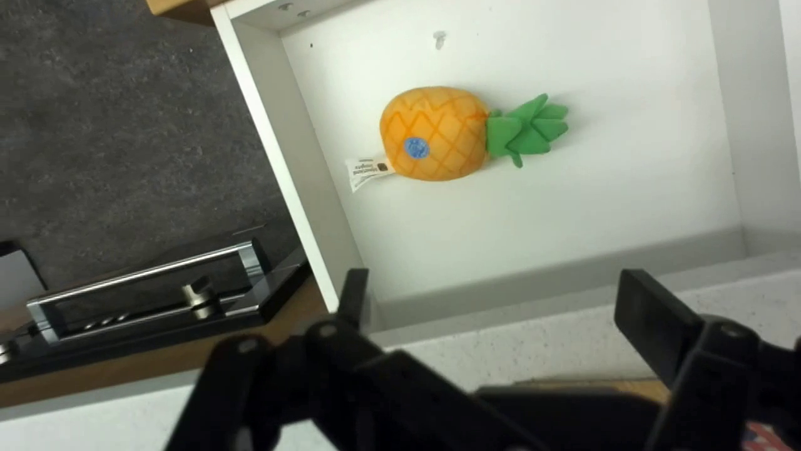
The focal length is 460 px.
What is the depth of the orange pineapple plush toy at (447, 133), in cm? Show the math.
Actual size ≈ 16.1 cm
Edges: (381, 133), (562, 133)
Size in pixels = 562 - 381 = 181 px
Depth = focal length * actual size / size in pixels = 460 * 16.1 / 181 = 40.9 cm
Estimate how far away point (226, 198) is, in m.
1.29
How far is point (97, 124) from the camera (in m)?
1.29
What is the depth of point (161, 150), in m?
1.28
